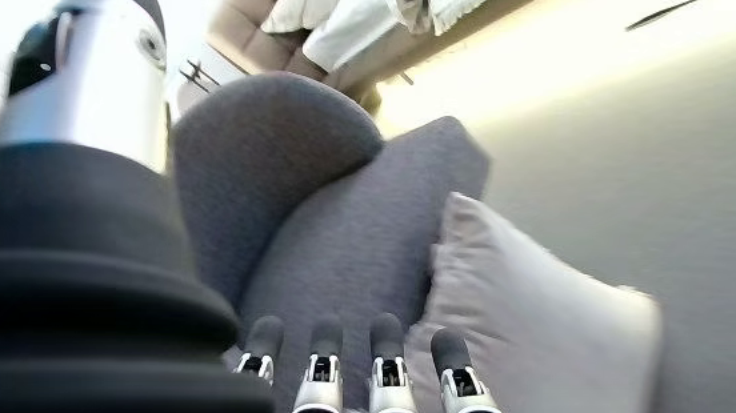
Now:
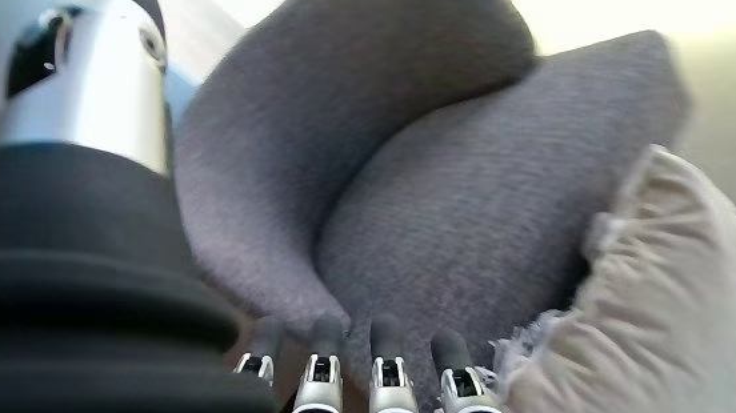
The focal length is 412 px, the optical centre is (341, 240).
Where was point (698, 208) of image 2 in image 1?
[484, 228]
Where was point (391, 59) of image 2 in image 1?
[274, 155]
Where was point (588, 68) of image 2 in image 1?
[410, 147]
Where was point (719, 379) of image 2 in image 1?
[521, 341]
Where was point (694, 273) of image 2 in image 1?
[490, 272]
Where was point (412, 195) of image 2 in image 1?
[307, 257]
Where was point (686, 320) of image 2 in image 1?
[491, 304]
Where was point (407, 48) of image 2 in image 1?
[285, 146]
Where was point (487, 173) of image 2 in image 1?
[356, 230]
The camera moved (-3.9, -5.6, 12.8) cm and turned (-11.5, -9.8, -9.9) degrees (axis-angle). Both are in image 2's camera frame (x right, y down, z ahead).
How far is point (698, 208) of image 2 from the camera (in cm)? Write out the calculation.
Same point in image 1: (484, 228)
Lens distortion: too large to triangulate
Depth by eye ≈ 42.3 cm
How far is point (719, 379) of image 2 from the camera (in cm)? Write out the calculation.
Same point in image 1: (521, 341)
Lens distortion: too large to triangulate
Depth by eye ≈ 38.5 cm
